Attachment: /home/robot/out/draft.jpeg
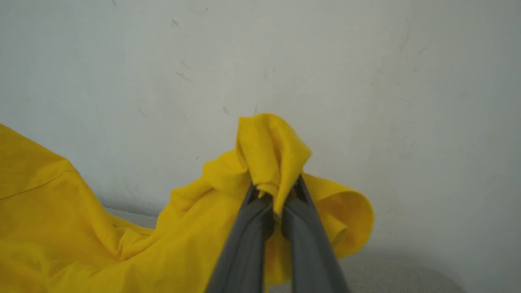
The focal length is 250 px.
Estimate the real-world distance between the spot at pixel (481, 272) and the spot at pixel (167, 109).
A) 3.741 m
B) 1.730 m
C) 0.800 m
C) 0.800 m
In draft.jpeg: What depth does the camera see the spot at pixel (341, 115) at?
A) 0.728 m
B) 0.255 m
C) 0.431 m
C) 0.431 m
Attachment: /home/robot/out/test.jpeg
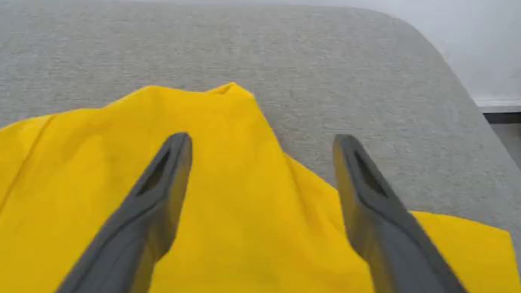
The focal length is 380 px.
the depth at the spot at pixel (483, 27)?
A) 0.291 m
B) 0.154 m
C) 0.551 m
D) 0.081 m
C) 0.551 m
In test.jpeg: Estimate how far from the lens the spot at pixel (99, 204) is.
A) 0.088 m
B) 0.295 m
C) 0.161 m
C) 0.161 m
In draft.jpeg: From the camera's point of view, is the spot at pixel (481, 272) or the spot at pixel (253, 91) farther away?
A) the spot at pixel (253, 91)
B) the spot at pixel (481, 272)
B) the spot at pixel (481, 272)
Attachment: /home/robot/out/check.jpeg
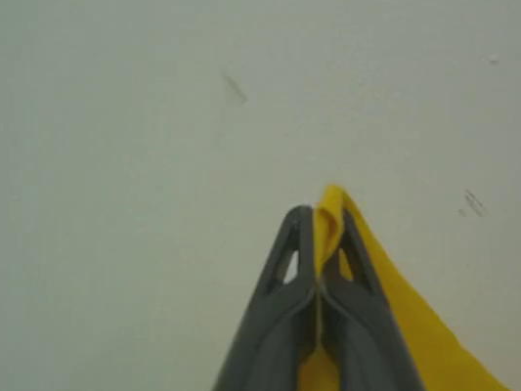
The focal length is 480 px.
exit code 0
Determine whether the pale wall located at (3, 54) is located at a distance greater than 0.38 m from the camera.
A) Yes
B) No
B) No
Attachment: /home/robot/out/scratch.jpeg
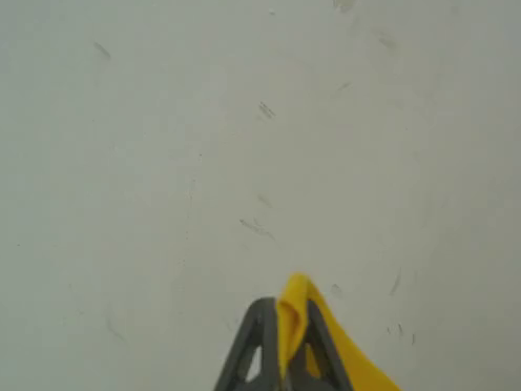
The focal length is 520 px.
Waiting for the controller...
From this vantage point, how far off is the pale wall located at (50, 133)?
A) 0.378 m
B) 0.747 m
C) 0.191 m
A) 0.378 m
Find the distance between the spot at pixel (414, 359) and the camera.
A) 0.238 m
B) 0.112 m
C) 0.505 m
C) 0.505 m
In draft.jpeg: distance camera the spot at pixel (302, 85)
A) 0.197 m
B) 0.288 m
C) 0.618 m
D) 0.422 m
D) 0.422 m
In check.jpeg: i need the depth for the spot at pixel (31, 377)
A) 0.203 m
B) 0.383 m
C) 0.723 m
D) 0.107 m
A) 0.203 m
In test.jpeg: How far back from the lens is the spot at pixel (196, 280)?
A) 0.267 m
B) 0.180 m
B) 0.180 m
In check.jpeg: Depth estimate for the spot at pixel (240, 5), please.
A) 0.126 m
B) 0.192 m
B) 0.192 m
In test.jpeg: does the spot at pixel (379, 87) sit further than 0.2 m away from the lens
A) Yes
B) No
A) Yes
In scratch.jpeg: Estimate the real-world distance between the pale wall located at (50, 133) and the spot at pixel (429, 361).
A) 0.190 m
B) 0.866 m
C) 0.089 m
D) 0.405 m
D) 0.405 m
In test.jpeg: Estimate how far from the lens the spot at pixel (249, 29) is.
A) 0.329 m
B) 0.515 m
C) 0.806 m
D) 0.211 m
A) 0.329 m
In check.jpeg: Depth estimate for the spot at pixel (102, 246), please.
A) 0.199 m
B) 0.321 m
A) 0.199 m
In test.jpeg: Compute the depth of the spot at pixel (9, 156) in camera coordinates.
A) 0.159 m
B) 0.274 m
A) 0.159 m
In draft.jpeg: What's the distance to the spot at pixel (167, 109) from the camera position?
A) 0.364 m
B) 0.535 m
B) 0.535 m
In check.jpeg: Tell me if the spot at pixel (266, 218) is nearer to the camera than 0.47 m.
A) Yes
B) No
A) Yes
